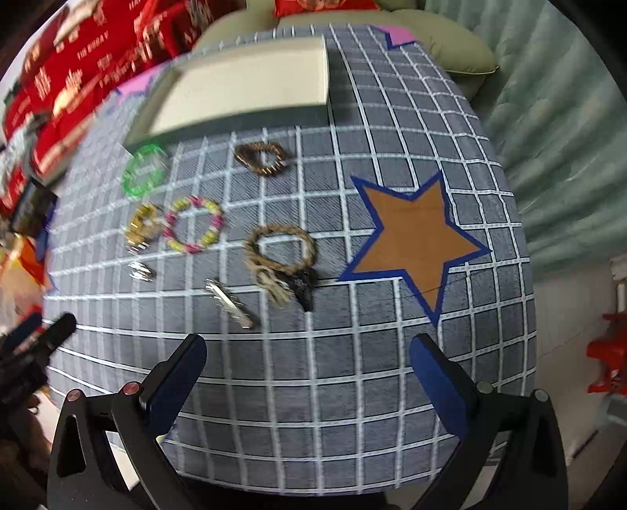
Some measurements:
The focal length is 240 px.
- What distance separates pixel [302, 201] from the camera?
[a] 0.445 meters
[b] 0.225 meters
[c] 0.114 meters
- [b]
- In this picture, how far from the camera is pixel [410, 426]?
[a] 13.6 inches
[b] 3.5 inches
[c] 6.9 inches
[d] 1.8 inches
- [c]
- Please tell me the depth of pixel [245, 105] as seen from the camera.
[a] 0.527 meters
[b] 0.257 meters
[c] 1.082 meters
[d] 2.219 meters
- [b]
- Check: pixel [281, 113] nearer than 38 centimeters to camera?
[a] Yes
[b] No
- [a]
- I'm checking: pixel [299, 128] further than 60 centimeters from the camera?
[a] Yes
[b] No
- [b]
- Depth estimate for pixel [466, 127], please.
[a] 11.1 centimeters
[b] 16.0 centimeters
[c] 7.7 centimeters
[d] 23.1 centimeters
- [d]
